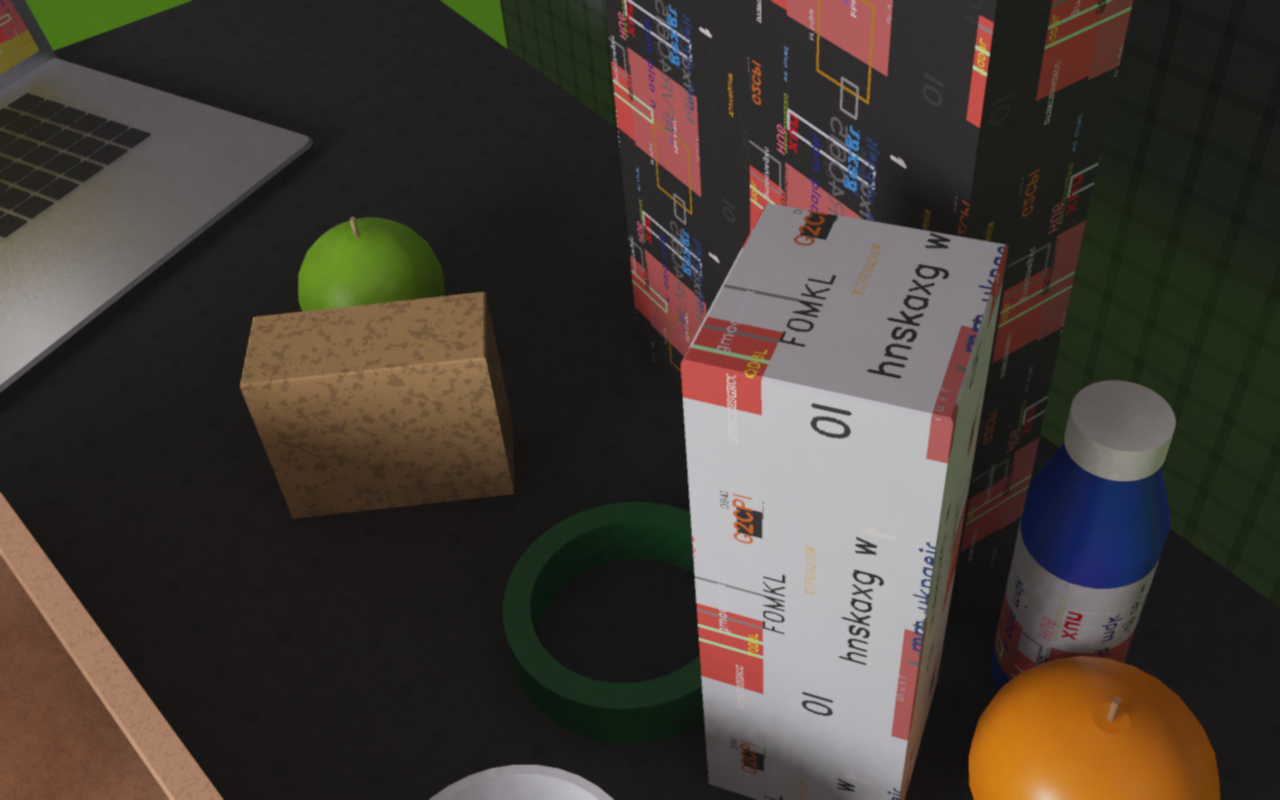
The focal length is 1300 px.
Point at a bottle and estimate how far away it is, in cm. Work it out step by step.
Position in the image: (1088, 534)
Edge pixels: (1019, 526), (1159, 558)
Span in pixels = √((1159 - 1019)² + (558 - 526)²) = 144 px
Actual span ≈ 4.3 cm
Distance from the camera = focal length × actual span / span in pixels = 1300 × 4.3 / 144 = 38.8 cm
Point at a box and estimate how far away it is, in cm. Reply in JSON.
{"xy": [381, 404], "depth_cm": 52.6}
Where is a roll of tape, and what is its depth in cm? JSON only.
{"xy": [553, 572], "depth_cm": 52.2}
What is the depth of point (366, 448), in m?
0.54
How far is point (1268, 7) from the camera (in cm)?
51.8
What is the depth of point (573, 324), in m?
0.65
